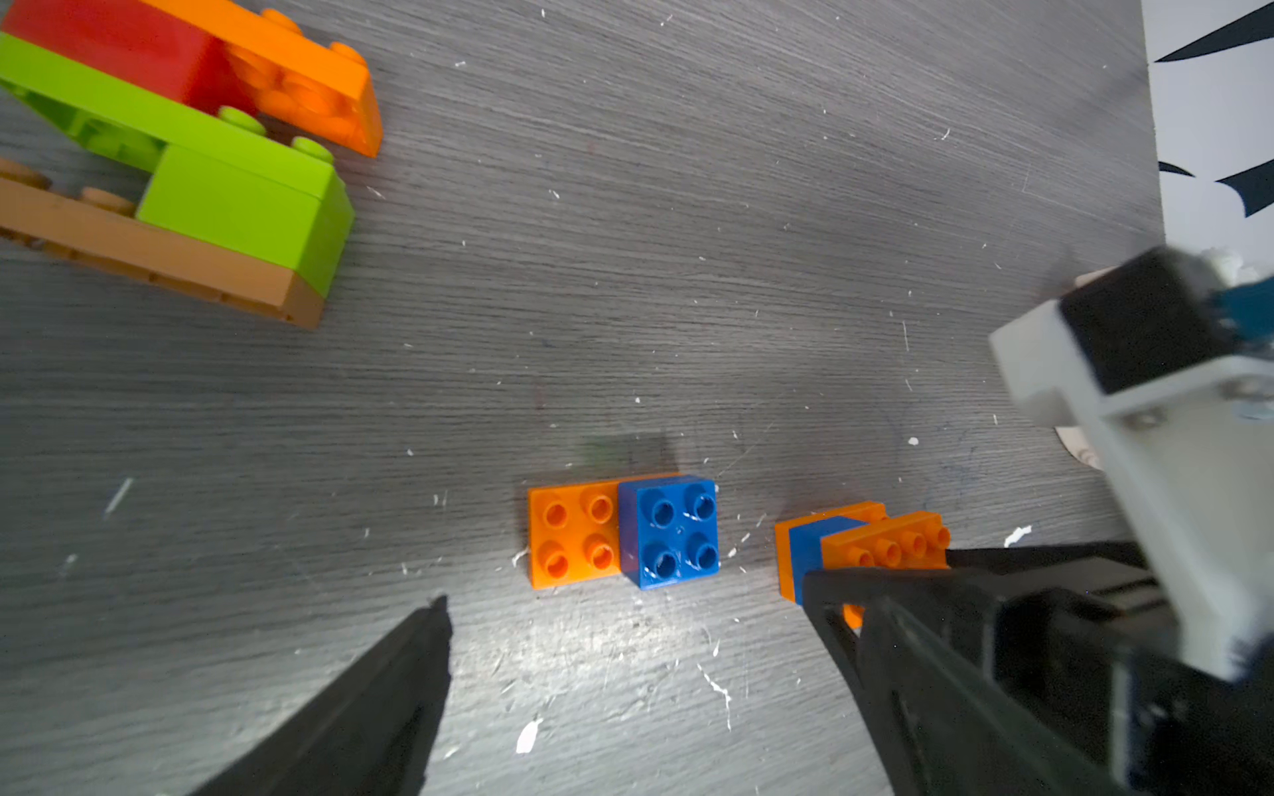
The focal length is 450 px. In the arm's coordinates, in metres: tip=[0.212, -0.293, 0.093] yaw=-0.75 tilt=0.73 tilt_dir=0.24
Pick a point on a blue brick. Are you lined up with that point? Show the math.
Blue brick: at (665, 507)
Where the gripper would land if lowered straight down: (562, 563)
Gap right in the picture ~ 0.030 m
Gap up in the picture ~ 0.017 m
Picture right, in the arm's axes = (cos(yaw), sin(yaw)) = (cos(-0.75), sin(-0.75)) = (0.732, -0.682)
Picture up, in the arm's axes = (-sin(yaw), cos(yaw)) = (0.682, 0.732)
Move = gap right * picture right + gap up * picture up = 0.030 * (0.732, -0.682) + 0.017 * (0.682, 0.732) = (0.034, -0.008) m
Goal = tip + move = (0.212, -0.293) + (0.034, -0.008) = (0.246, -0.301) m
Length of the move = sqrt(0.034**2 + (-0.008)**2) = 0.035 m
Lined up (within 0.02 m)? 0.035 >= 0.02, so no
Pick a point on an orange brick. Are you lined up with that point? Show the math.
Orange brick: at (307, 81)
Where the gripper would land if lowered straight down: (562, 563)
Gap right in the picture ~ -0.077 m
Gap up in the picture ~ 0.130 m
Picture right, in the arm's axes = (cos(yaw), sin(yaw)) = (cos(-0.75), sin(-0.75)) = (0.732, -0.682)
Picture up, in the arm's axes = (-sin(yaw), cos(yaw)) = (0.682, 0.732)
Move = gap right * picture right + gap up * picture up = -0.077 * (0.732, -0.682) + 0.130 * (0.682, 0.732) = (0.032, 0.148) m
Goal = tip + move = (0.212, -0.293) + (0.032, 0.148) = (0.244, -0.145) m
Length of the move = sqrt(0.032**2 + 0.148**2) = 0.151 m
Lined up (within 0.02 m)? 0.151 >= 0.02, so no
